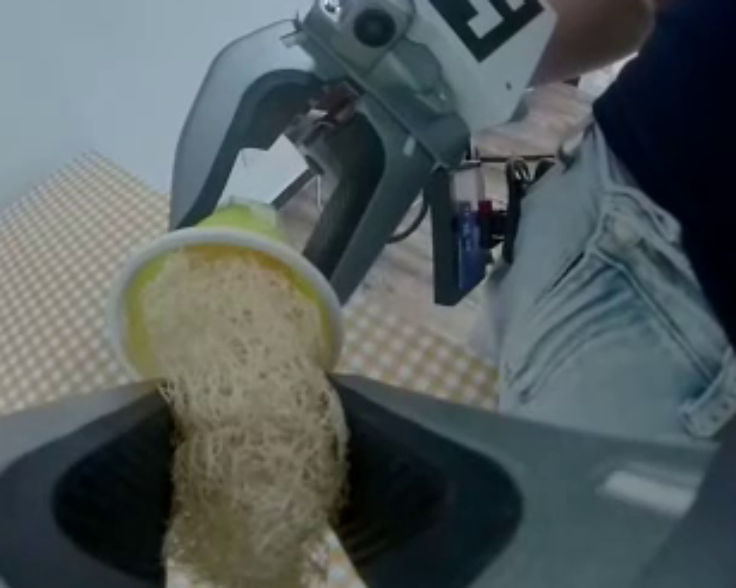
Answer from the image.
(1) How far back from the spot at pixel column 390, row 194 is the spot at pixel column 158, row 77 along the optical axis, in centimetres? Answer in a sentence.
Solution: How much farther the spot at pixel column 158, row 77 is than the spot at pixel column 390, row 194 from the camera: 46 cm.
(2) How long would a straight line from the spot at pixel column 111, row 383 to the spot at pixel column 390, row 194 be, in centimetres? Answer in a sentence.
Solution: The estimated distance from the spot at pixel column 390, row 194 to the spot at pixel column 111, row 383 is 36 cm.
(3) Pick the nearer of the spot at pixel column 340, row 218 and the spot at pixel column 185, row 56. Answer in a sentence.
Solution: Measured from the camera, the closer of the spot at pixel column 340, row 218 and the spot at pixel column 185, row 56 is the spot at pixel column 340, row 218.
